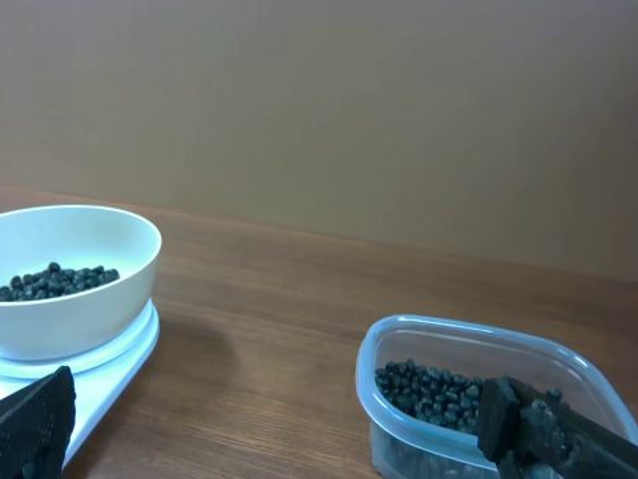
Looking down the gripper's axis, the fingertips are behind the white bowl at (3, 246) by 26 centimetres.
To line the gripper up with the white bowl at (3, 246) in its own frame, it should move 25 centimetres left and 9 centimetres down.
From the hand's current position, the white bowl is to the left.
